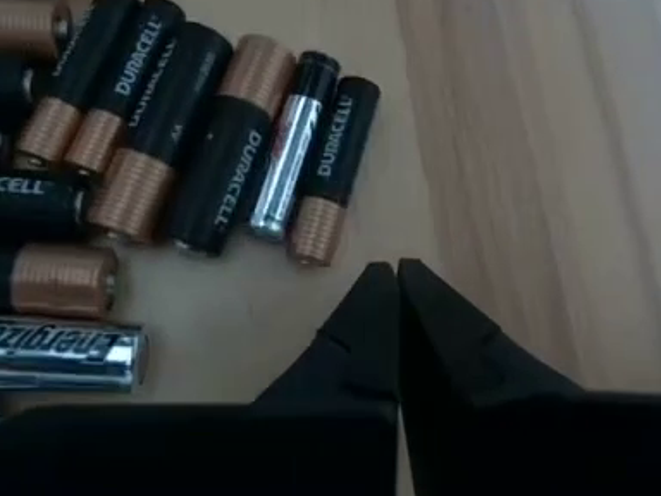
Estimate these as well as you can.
Suppose a tracker confused the two and placed the black-and-copper Duracell battery at (345, 133) at the small black-and-copper battery at (129, 197)'s location. In the image, is its error toward the right or left?
A) right
B) left
Answer: B
Were the wrist camera rolled upside down about its lens axis, would the small black-and-copper battery at (129, 197) show up to the left or right of the black-and-copper Duracell battery at (345, 133)?
A) right
B) left
Answer: A
